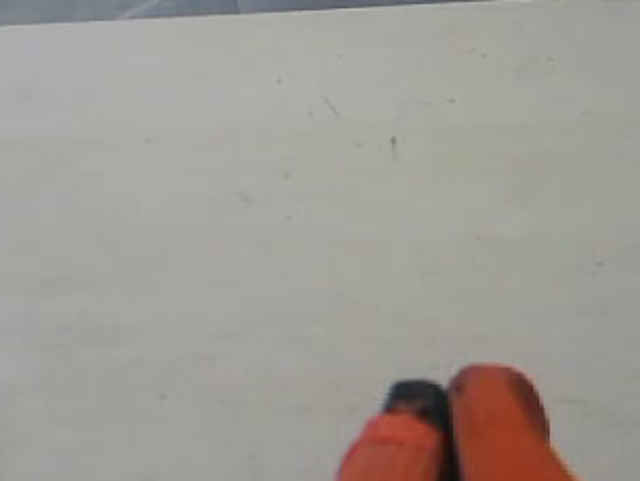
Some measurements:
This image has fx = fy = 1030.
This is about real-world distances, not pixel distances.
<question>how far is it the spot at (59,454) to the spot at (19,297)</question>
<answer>10.0 centimeters</answer>
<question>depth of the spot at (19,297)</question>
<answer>46.4 centimeters</answer>
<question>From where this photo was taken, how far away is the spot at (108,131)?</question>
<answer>57.3 centimeters</answer>
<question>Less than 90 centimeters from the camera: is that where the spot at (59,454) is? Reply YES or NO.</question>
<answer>YES</answer>
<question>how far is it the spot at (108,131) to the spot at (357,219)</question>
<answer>17.3 centimeters</answer>
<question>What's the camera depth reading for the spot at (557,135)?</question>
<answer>50.0 centimeters</answer>
